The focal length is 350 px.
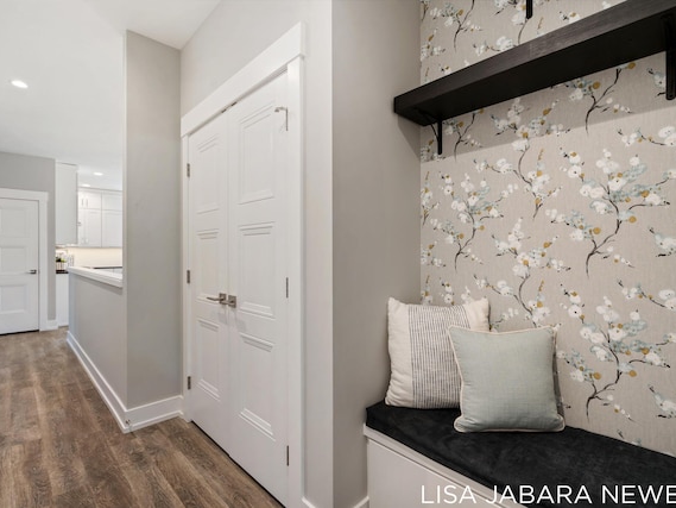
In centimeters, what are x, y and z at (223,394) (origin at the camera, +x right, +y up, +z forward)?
(-64, -79, 198)

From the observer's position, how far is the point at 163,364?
7.96 ft

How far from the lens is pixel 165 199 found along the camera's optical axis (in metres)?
2.45

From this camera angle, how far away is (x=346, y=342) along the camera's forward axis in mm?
1391

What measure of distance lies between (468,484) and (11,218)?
641 cm

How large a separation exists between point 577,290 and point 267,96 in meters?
1.55

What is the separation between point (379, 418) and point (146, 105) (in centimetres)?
239

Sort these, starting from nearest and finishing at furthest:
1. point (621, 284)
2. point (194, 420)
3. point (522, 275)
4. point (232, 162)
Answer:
point (621, 284)
point (522, 275)
point (232, 162)
point (194, 420)

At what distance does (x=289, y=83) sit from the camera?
1.51 m

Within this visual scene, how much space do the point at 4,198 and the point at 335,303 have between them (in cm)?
589

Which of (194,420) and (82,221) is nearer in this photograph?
(194,420)

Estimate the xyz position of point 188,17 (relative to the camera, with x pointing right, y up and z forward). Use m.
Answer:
(-0.93, 1.46, 2.19)

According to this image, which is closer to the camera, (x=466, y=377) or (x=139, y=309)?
(x=466, y=377)

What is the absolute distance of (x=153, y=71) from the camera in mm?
2406

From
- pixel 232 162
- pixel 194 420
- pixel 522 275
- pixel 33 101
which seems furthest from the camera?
pixel 33 101

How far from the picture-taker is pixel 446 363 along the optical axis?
1425mm

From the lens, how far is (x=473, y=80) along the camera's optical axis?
4.35 feet

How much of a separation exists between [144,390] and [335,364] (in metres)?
1.68

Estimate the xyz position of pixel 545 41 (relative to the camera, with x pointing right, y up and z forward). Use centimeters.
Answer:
(68, 70, 117)

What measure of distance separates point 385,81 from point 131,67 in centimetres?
180

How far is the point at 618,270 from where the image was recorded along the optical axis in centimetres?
122

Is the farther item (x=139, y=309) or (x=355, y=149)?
(x=139, y=309)

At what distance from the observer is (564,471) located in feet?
3.46
